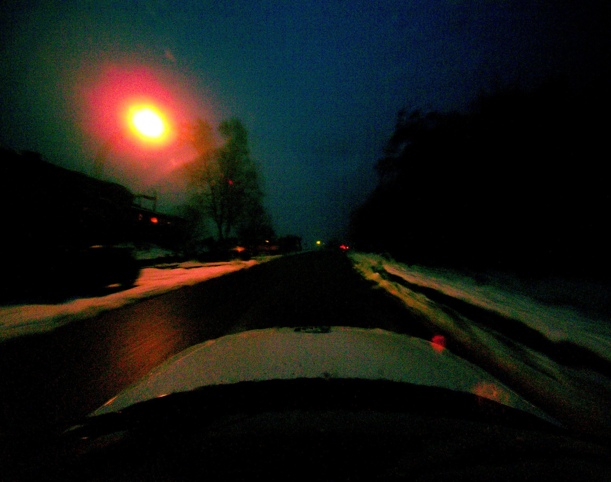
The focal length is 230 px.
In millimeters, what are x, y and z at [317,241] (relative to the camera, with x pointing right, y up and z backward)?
(2225, -430, -63803)

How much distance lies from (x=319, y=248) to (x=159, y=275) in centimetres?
5375

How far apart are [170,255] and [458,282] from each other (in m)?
19.4

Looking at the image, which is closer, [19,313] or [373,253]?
[19,313]

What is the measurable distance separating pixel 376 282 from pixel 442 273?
414 centimetres

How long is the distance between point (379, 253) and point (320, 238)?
42.2 meters

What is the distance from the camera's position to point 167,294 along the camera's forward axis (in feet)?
22.9

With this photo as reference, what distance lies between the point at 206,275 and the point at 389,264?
30.8 ft

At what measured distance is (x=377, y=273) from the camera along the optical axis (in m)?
9.30

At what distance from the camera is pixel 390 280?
7.63 meters

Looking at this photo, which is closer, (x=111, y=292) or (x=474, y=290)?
(x=474, y=290)

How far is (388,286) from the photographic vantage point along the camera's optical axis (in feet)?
23.0

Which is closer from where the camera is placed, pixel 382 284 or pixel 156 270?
pixel 382 284

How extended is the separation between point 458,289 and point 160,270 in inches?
575

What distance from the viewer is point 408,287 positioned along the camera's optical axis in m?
6.50

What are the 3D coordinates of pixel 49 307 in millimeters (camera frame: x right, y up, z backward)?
(-6138, -1577, -5389)

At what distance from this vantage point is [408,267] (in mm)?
12035

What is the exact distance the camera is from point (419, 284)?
7.27m

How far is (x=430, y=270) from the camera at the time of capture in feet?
38.7

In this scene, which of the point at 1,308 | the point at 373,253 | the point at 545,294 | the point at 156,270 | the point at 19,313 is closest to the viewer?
the point at 19,313

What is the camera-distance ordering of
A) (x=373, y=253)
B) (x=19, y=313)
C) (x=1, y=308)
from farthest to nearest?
(x=373, y=253)
(x=1, y=308)
(x=19, y=313)

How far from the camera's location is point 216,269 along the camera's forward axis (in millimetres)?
12534

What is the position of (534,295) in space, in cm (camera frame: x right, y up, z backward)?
(592, -145, -602)
